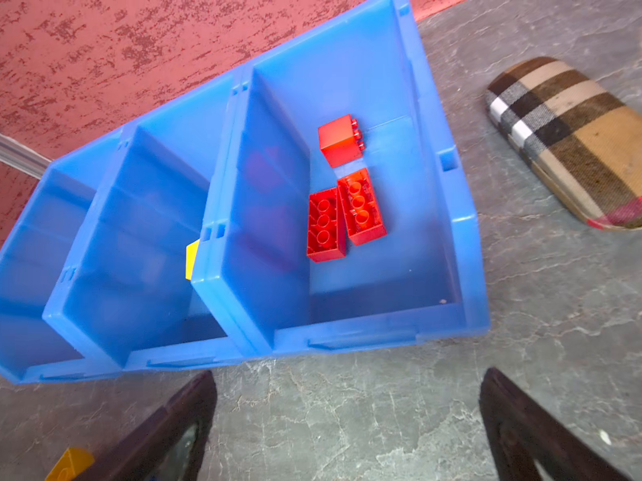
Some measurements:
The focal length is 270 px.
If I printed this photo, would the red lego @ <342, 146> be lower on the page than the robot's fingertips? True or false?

False.

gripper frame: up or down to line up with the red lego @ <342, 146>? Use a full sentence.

In the gripper's own frame, the vertical direction toward the red lego @ <342, 146> is up.

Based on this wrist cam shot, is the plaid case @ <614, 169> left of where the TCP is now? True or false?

False.

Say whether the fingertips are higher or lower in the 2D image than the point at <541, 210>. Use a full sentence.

The fingertips are lower in the 2D image.

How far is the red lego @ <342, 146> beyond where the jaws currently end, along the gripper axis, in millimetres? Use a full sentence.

The axial distance from the jaws to the red lego @ <342, 146> is 230 mm.

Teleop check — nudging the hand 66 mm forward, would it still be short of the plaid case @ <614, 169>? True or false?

True.

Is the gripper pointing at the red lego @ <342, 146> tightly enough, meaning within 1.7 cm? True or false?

False.

